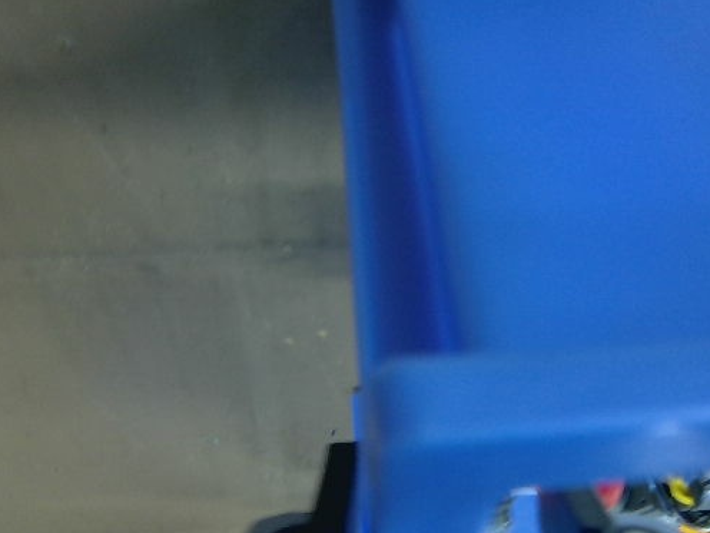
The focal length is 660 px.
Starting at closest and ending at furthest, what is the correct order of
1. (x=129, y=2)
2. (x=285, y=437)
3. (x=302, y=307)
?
(x=129, y=2), (x=302, y=307), (x=285, y=437)

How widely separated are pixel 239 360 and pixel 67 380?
2.89 inches

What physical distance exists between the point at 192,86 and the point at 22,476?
0.252 metres

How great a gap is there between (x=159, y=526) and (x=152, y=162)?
27.6cm

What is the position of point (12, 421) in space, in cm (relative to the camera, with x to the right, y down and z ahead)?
(-15.6, 7.1, 30.9)

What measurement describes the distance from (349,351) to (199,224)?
97mm

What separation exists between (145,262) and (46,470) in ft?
0.543

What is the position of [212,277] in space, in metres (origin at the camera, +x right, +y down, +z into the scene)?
(-0.054, 0.004, 0.253)

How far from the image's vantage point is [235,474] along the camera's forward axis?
367mm

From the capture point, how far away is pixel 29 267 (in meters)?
0.241

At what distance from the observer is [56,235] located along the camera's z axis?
23.1 centimetres

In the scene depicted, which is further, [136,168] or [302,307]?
[302,307]

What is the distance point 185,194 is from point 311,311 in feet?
0.249

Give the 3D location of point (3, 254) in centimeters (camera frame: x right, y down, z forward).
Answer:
(-12.1, -0.4, 23.5)

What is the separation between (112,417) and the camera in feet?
1.032

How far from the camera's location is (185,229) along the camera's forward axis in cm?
23.5

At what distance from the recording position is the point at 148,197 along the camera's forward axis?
22.2 cm

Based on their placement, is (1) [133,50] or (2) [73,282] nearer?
(1) [133,50]

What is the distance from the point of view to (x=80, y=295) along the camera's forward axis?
0.254 meters

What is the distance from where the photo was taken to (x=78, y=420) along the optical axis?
314 mm

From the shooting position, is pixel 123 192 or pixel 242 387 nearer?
pixel 123 192

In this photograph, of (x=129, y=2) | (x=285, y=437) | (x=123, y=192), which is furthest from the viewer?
(x=285, y=437)

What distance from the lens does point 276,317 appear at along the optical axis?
274 mm
